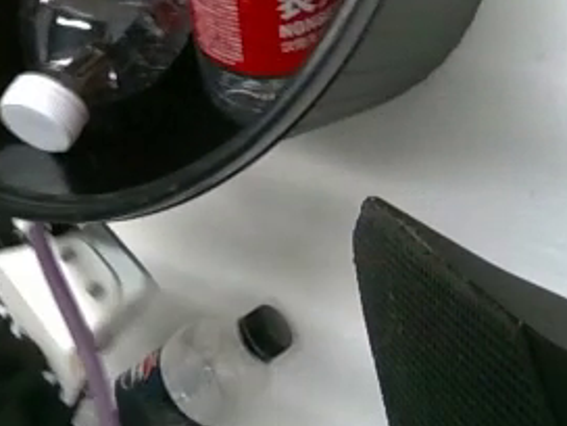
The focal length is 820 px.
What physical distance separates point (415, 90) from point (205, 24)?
20.7cm

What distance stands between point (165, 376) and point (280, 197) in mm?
129

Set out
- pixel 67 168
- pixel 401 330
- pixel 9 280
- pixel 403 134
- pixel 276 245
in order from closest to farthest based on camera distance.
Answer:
pixel 401 330
pixel 67 168
pixel 9 280
pixel 403 134
pixel 276 245

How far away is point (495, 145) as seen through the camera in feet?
1.51

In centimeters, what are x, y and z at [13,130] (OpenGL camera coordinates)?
(-10.3, 3.1, -30.1)

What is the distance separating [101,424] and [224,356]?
0.509 feet

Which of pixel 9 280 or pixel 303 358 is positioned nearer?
pixel 9 280

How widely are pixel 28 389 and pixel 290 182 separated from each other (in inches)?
8.39

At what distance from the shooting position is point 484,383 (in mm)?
101

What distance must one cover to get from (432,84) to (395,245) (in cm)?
35.4

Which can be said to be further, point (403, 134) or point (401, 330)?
point (403, 134)

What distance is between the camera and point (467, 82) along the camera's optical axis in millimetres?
462

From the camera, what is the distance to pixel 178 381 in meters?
0.50

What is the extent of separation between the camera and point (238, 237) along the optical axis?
52.8 centimetres

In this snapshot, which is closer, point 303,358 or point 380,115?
point 380,115

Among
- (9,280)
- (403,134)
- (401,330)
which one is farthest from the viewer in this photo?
(403,134)

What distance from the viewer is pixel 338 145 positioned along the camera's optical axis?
0.49 meters

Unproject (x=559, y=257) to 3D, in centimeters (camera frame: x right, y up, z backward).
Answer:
(14.1, -2.2, -45.8)

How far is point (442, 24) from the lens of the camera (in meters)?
0.38

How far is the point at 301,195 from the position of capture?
1.669 ft

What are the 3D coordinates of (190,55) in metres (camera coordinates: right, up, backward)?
(-0.039, 0.066, -0.338)

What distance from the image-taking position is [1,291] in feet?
1.16

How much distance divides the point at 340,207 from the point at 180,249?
0.12m
